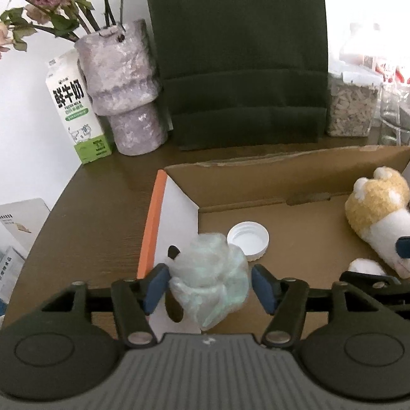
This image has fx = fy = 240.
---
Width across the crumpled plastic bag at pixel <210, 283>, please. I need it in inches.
2.1
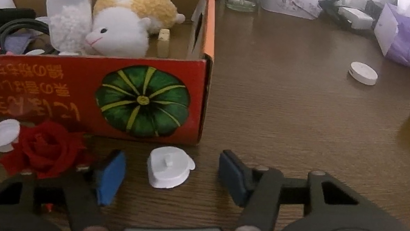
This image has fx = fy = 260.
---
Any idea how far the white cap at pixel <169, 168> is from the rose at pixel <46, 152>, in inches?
2.9
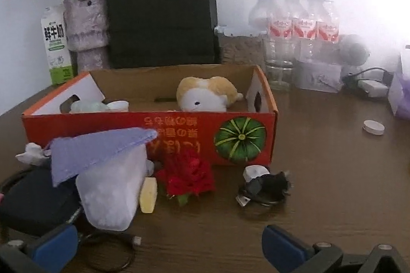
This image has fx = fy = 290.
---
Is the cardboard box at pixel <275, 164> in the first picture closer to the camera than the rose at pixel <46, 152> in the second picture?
Nope
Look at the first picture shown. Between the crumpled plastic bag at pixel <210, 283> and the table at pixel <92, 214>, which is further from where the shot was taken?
table
